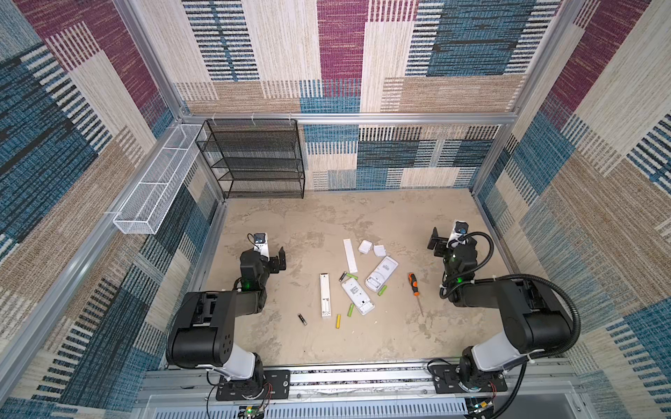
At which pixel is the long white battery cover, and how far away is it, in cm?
(348, 245), 105.2 cm
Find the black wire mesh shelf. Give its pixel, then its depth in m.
(246, 157), 1.122 m
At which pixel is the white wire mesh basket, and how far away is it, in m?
(152, 195), 0.750 m
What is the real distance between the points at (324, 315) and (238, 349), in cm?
32.3
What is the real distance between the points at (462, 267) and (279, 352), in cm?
58.7
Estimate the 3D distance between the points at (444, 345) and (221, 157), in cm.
106.4
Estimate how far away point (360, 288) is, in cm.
91.9
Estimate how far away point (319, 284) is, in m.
0.927
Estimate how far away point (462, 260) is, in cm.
71.5
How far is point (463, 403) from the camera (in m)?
0.721
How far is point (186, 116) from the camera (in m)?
0.937
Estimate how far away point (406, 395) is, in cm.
73.2
